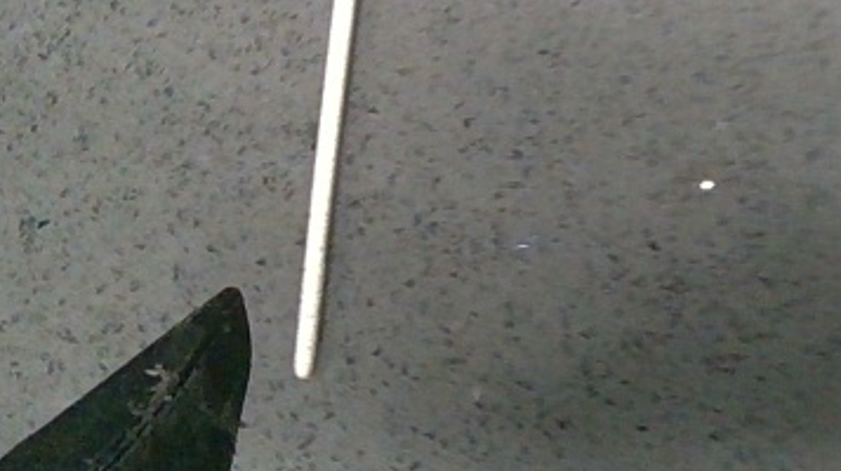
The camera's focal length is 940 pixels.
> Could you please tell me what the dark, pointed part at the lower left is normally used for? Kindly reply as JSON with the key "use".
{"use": "gripping and picking up objects"}
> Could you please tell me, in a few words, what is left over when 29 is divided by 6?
A remainder of 5
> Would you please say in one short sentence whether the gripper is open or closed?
I can't tell, because only one side of the gripper is clearly in view.
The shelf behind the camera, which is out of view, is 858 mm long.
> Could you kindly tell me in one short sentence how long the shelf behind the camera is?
The shelf behind the camera is 858 mm long.
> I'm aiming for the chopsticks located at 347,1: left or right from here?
It's left for the chopsticks located at 347,1.
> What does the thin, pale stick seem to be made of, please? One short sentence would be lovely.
It looks like it could be pale wood, though it's hard to be certain.
